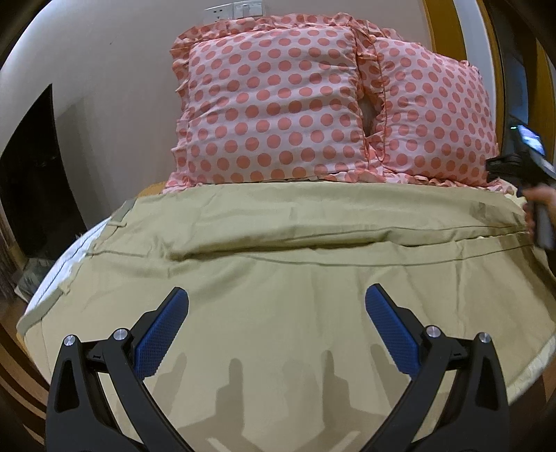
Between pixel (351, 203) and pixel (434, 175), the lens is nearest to pixel (351, 203).
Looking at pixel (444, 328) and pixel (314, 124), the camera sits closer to pixel (444, 328).
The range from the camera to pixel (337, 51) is 34.4 centimetres.
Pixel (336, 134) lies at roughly 39.8 centimetres from the camera.
